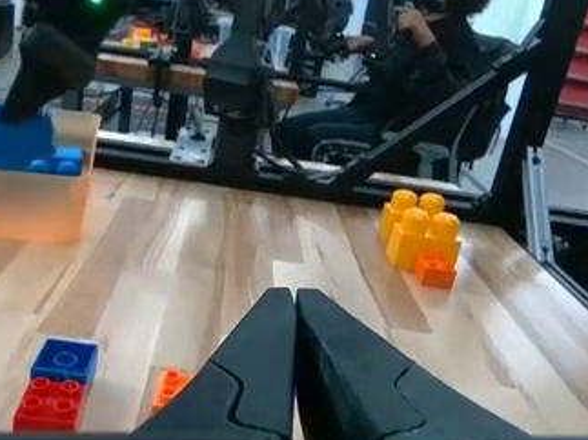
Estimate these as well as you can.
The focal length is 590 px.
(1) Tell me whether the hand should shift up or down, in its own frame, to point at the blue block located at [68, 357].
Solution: down
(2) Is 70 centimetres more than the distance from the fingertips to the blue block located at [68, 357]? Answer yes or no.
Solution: yes
